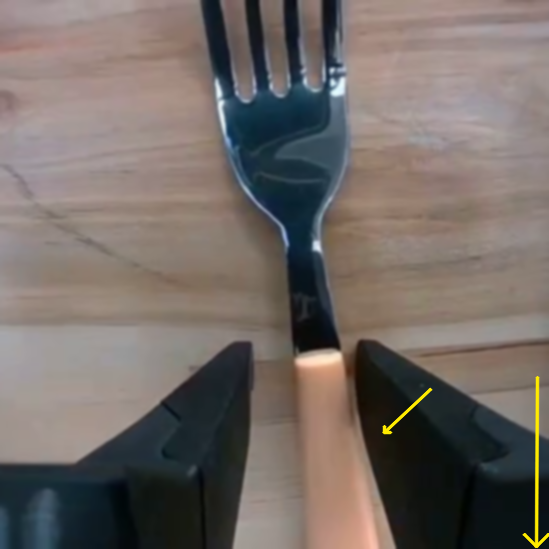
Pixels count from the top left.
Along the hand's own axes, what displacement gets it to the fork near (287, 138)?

left 5 millimeters, then up 49 millimeters, then back 1 millimeter

